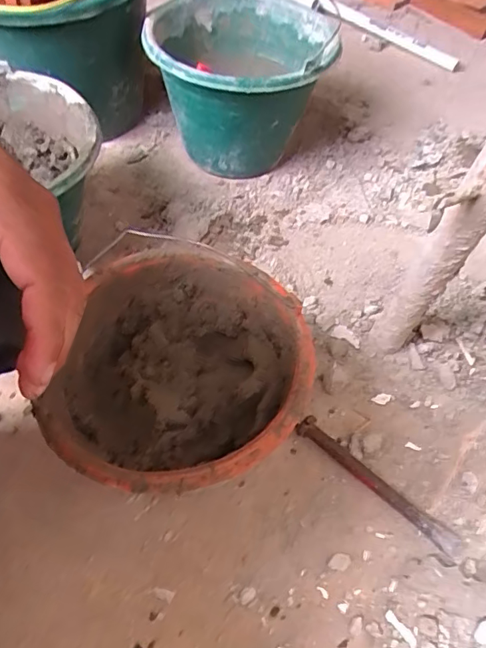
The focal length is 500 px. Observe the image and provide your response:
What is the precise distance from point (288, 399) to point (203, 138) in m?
0.509

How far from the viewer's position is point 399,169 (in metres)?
0.872

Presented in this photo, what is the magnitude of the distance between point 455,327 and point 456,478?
206mm

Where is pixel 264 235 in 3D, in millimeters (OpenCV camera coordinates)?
(32, -130, 764)

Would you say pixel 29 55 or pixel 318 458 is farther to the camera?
pixel 29 55

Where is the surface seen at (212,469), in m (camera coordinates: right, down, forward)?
(-0.023, 0.110, 0.367)

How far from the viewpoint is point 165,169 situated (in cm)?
84.2

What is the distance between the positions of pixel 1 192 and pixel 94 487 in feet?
1.293

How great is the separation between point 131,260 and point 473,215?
317 millimetres

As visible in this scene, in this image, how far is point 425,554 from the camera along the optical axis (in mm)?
494

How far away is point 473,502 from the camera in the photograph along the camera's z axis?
53.4 cm

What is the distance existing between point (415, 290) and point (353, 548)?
0.278m

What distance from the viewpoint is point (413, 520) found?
509 mm

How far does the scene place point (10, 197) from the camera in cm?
20.0

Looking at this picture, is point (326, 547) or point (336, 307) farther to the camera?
point (336, 307)

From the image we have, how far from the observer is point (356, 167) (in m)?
0.879

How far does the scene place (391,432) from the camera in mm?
580

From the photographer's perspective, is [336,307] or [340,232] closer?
[336,307]

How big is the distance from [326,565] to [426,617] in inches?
3.96

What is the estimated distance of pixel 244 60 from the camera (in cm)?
86.5

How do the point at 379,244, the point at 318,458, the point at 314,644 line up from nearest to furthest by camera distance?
the point at 314,644 → the point at 318,458 → the point at 379,244

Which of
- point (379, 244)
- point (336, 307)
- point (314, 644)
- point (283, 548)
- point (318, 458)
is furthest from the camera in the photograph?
point (379, 244)

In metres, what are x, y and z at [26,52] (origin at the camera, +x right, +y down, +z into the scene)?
(-0.297, -0.368, 0.709)
